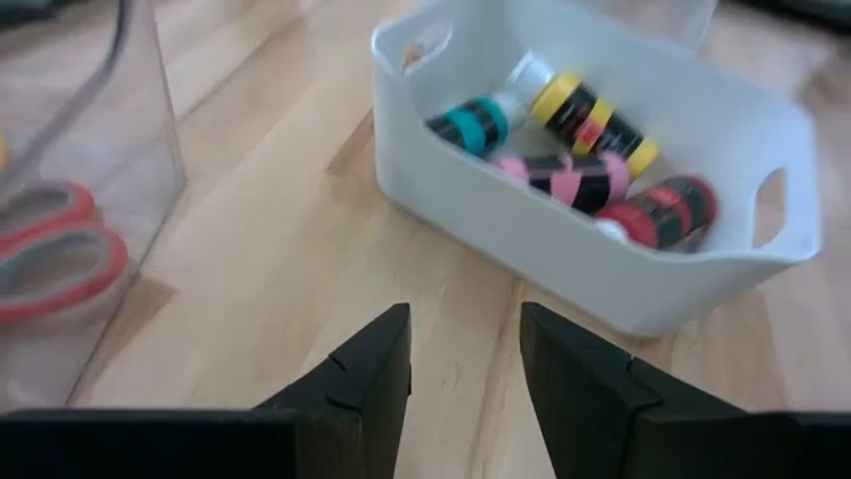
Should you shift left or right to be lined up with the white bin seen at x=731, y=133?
Right.

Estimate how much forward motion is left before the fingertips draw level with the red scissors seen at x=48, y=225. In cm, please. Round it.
Looks like 8 cm.

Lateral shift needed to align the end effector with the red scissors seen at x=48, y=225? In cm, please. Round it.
17 cm left, more or less.

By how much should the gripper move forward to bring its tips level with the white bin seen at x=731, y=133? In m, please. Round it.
That'd be 0.15 m.

